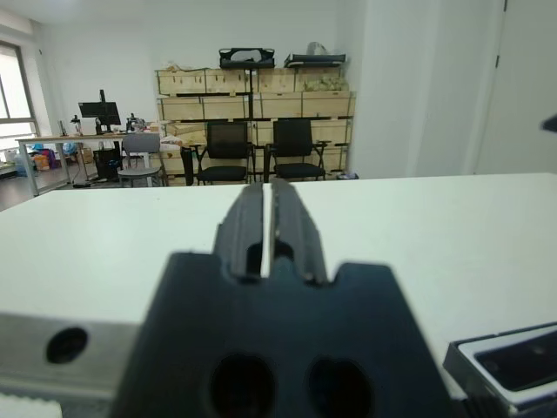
[request] From where this photo was taken, how far away is the point at (212, 64)? Give it in feet. Number only.
[reply] 11.2
[request] Looking at this photo, what's the depth of the point at (368, 50)? Give it in feet. Number only.
[reply] 8.4
[request] Please report the distance between the lens and the point at (55, 114). Give it in feet. Number only.
[reply] 13.4
